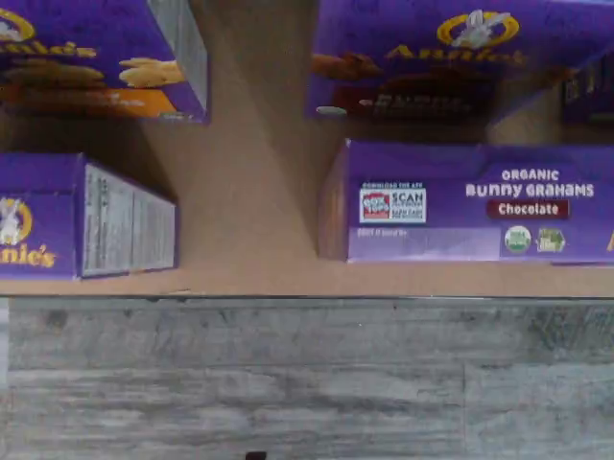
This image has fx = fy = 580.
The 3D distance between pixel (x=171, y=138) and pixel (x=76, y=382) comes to 217 mm.
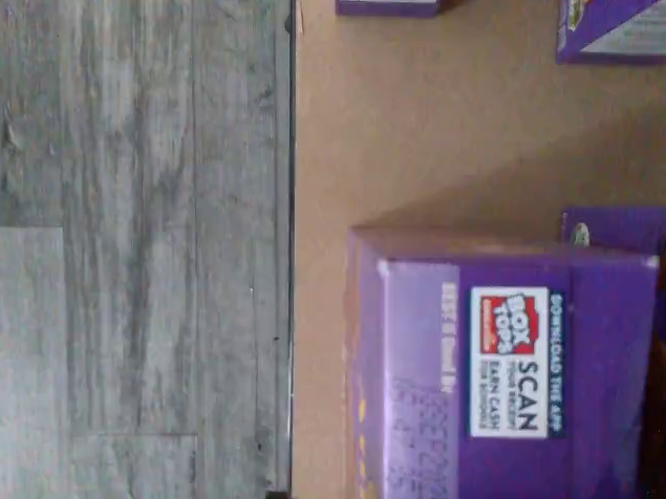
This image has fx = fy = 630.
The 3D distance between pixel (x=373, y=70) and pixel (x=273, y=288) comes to 144 mm.
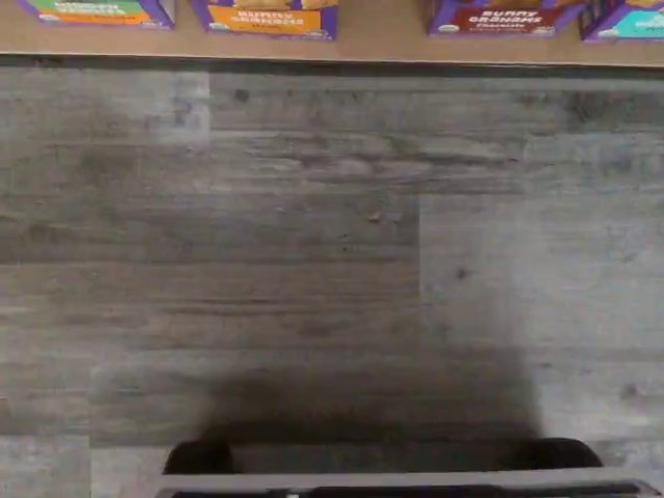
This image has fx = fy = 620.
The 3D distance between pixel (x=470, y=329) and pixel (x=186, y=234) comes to 358 mm.
